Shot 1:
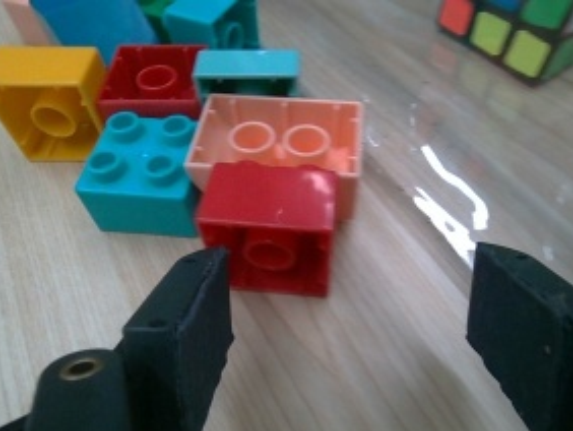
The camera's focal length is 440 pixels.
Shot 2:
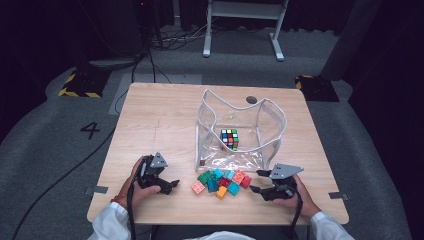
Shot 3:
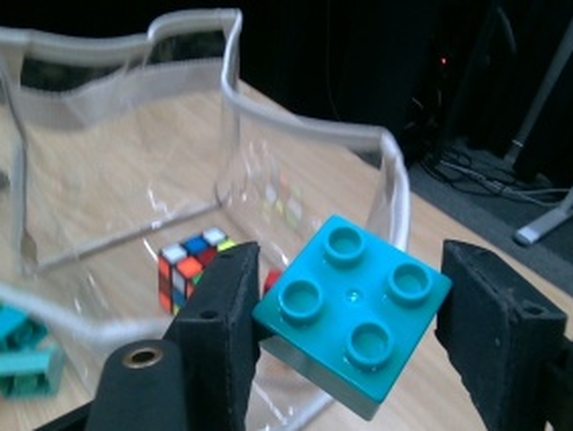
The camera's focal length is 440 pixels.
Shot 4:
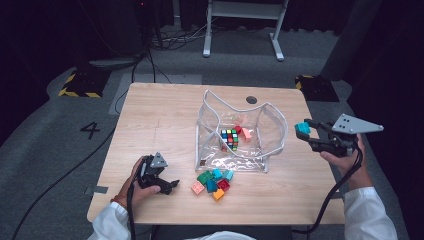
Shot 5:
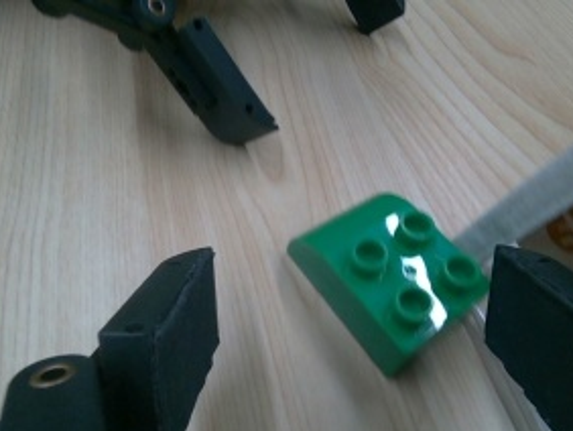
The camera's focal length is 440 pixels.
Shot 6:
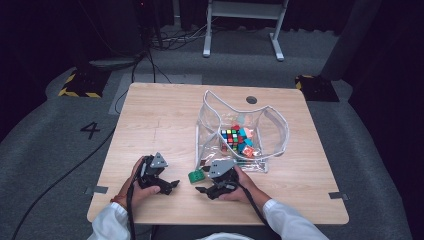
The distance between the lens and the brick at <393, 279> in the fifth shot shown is 111 mm.
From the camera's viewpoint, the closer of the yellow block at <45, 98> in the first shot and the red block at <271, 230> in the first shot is the red block.
